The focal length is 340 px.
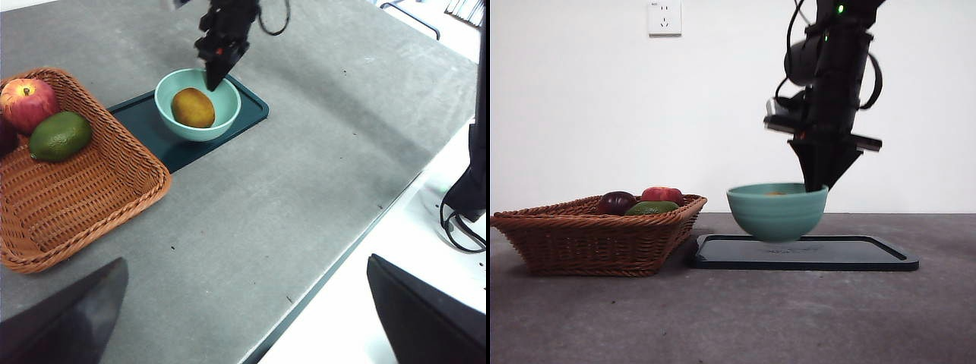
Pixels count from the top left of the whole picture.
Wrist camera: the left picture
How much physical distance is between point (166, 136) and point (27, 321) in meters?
0.49

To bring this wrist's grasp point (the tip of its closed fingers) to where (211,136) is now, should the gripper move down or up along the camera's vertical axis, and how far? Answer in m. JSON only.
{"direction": "up", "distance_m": 0.099}

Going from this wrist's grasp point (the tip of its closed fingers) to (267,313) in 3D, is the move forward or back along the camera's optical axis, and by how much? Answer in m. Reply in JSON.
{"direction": "forward", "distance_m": 0.285}

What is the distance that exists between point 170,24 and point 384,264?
77.5 centimetres

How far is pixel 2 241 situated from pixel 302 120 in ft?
1.59

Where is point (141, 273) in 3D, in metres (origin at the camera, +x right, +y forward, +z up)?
(-0.129, 0.412, -0.109)

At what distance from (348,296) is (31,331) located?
418 mm

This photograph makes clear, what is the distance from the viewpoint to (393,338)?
0.10 meters

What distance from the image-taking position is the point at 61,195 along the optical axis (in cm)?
44.7

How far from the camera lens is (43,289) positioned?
382 millimetres

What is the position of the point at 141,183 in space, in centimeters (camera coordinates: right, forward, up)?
(-14.3, 45.5, -0.1)

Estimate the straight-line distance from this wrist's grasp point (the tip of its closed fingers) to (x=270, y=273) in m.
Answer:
0.33

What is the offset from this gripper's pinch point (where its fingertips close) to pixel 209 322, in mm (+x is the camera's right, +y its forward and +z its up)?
(-45, 268, -129)

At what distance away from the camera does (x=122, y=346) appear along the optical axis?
0.36 m

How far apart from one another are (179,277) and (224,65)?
0.30 m

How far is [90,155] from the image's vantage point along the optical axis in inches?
19.33

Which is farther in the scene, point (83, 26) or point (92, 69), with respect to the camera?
point (83, 26)

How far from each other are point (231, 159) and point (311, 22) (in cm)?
52.3

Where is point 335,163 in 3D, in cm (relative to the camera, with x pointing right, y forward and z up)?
(14.7, 58.1, 3.2)

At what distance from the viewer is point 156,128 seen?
0.56m

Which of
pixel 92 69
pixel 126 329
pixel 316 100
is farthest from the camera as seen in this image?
pixel 316 100

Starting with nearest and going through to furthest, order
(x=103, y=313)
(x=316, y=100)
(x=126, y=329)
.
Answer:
(x=103, y=313)
(x=126, y=329)
(x=316, y=100)

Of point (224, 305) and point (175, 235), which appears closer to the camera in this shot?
point (224, 305)

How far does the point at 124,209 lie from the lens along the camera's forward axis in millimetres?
387

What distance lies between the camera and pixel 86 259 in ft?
1.34

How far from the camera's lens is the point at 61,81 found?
508 mm
